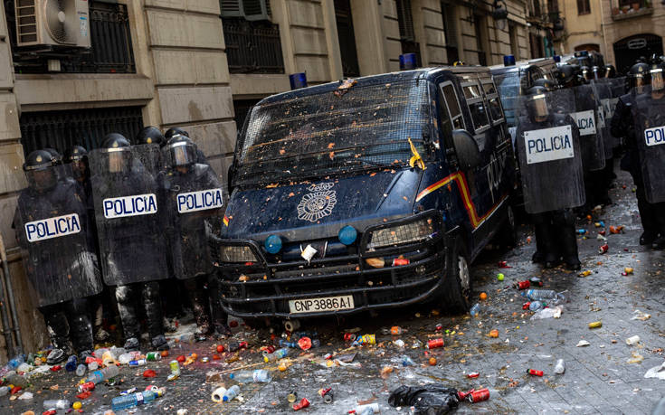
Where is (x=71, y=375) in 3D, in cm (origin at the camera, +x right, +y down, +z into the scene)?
(-237, 153, 695)

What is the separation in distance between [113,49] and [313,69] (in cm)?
548

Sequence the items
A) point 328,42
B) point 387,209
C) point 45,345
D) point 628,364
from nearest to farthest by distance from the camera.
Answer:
point 628,364
point 387,209
point 45,345
point 328,42

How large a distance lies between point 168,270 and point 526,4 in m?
32.9

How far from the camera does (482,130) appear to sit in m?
8.48

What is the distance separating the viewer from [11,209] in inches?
307

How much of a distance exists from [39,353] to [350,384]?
3.74 m

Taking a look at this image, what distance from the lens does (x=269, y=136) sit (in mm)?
7477

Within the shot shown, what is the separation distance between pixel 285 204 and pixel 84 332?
8.08 feet

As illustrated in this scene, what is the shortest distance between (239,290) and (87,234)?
1853 millimetres

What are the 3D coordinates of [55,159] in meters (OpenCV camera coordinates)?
(-2.69, -0.47, 7.45)

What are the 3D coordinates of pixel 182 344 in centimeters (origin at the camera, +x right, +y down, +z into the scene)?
(-147, 134, 748)

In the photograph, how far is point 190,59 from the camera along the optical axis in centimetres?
1148

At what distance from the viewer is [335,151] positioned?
6.98 meters

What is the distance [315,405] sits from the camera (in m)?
5.14

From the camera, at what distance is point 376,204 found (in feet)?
20.5

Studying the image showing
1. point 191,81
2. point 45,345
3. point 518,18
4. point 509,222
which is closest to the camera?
point 45,345

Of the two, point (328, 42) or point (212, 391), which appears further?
point (328, 42)

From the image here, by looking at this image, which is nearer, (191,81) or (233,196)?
(233,196)

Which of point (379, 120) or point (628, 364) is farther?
point (379, 120)

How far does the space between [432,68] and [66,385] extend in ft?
15.0

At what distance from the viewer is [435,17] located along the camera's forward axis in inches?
875

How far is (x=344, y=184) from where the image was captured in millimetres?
6617
